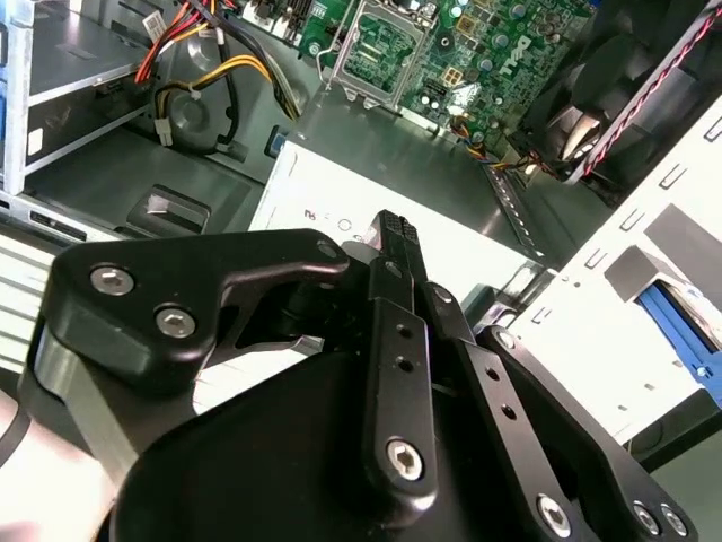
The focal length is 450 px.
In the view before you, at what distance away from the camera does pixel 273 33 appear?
29.0 centimetres

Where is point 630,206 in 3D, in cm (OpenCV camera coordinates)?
(11.3, -2.6, 18.5)

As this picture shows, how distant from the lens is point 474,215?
23.2 cm

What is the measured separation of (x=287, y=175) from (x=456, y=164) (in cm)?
13.3

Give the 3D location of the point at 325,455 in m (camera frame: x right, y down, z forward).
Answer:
(-0.005, 0.029, 0.068)

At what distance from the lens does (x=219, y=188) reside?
1.086 ft

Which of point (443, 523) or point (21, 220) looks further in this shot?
point (21, 220)

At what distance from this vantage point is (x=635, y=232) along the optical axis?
0.19m

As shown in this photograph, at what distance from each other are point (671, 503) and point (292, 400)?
2.90 inches

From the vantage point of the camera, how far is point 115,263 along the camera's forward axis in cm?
7.6

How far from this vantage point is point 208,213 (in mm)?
219

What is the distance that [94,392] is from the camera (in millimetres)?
67

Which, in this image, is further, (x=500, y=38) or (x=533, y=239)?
(x=500, y=38)

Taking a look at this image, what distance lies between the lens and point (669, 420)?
1641mm

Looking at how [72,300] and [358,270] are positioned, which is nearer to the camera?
[72,300]

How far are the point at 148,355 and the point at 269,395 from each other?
2.0 centimetres

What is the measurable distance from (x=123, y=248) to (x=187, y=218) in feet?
0.49
